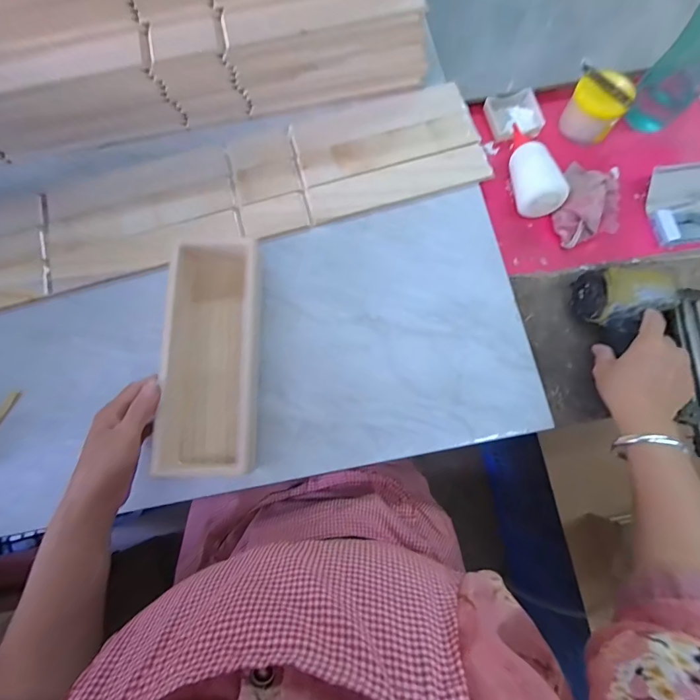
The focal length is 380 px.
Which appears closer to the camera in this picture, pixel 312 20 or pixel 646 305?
pixel 646 305

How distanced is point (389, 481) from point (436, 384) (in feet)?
0.534

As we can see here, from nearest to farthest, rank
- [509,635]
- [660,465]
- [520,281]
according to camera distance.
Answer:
[509,635] < [660,465] < [520,281]

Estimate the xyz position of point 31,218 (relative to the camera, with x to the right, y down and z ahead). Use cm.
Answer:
(-47.0, -19.3, 55.5)

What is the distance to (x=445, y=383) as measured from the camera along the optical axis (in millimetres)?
490

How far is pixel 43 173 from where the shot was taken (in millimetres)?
569

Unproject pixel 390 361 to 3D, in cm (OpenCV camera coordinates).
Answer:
(5.4, 1.5, 50.3)

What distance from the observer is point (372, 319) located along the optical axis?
1.687 feet

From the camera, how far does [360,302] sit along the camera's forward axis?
20.47 inches

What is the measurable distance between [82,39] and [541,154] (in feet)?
2.695

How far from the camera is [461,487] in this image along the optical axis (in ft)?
3.532

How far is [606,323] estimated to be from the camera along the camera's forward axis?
47.5 centimetres

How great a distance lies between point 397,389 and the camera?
49.6 centimetres

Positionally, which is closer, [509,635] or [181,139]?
[509,635]

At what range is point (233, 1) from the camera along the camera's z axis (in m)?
0.503

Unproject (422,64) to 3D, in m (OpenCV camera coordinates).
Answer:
(0.111, -0.439, 0.579)

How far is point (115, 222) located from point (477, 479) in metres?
1.038

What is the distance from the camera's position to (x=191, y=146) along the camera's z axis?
1.936 ft

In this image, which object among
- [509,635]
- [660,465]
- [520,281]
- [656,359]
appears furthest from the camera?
[520,281]

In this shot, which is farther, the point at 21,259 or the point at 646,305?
the point at 21,259

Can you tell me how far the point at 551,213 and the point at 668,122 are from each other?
0.802 feet

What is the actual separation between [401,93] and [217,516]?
707 millimetres

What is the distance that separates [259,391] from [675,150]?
723 mm
